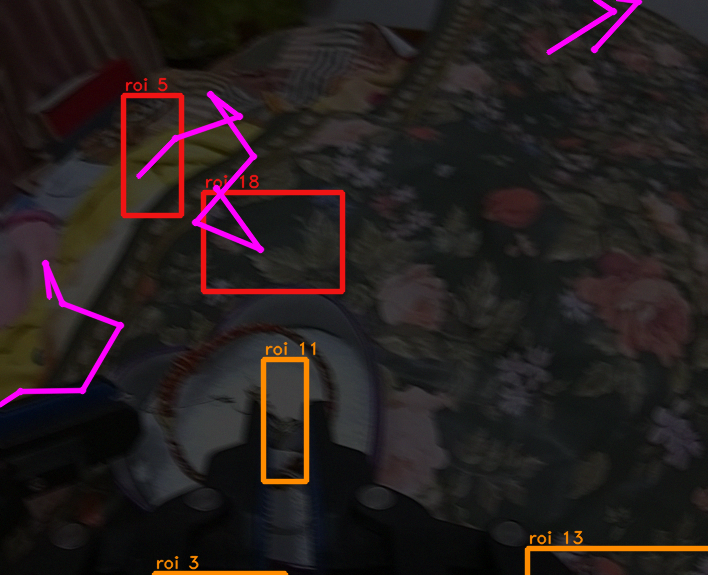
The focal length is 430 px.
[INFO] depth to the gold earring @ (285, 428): 126 millimeters.
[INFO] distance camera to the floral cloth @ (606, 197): 194 millimeters.
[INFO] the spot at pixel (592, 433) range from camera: 140 millimeters.
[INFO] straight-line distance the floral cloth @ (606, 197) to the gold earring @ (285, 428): 191 millimeters.
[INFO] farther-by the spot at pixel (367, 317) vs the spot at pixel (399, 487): 50 millimeters.
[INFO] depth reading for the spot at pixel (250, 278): 202 millimeters.
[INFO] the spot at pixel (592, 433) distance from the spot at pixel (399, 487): 78 millimeters.
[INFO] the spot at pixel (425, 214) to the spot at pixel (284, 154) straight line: 112 millimeters.
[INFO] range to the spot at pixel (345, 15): 1436 millimeters.
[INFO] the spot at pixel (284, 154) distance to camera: 275 millimeters.
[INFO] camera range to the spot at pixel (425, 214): 217 millimeters.
